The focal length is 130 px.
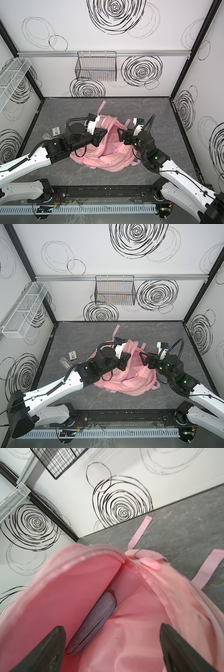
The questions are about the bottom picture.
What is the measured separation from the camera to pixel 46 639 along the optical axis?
0.246 ft

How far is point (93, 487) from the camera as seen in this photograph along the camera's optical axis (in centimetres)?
59.8

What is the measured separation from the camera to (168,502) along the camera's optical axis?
524 mm

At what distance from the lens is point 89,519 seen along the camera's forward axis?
76.8cm

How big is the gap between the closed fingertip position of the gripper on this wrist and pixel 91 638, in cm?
19.5

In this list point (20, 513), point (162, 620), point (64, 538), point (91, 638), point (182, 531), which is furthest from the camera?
point (64, 538)

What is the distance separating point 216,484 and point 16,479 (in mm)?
911

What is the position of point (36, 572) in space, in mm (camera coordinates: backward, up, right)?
(-718, -66, -433)

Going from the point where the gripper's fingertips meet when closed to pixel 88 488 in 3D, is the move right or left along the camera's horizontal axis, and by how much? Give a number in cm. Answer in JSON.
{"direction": "left", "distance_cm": 11.4}

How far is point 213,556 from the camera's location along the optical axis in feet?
0.96

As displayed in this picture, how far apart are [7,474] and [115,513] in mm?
585

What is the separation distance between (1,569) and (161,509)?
77.7 cm

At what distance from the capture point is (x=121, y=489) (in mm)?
558

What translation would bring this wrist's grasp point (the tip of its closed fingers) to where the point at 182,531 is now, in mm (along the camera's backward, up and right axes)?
(-290, 134, 219)

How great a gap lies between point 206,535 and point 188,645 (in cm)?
35.1

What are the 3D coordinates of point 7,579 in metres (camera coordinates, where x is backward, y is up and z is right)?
(-0.617, -0.087, -0.515)

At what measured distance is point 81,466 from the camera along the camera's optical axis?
541 millimetres

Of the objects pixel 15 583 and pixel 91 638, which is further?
pixel 15 583

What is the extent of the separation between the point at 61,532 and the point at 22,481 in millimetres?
315

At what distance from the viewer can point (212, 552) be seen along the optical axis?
0.972ft

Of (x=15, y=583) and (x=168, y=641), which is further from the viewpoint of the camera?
(x=15, y=583)

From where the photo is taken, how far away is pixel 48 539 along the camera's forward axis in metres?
0.79

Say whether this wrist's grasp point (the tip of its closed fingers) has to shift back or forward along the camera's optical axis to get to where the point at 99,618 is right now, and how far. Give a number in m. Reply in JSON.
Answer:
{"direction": "forward", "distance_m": 0.166}

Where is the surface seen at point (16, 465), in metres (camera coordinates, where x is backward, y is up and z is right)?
(-0.618, 0.442, -0.474)

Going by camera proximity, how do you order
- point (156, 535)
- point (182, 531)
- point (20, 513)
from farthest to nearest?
point (20, 513) > point (156, 535) > point (182, 531)

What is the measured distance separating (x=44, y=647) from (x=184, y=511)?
19.46 inches
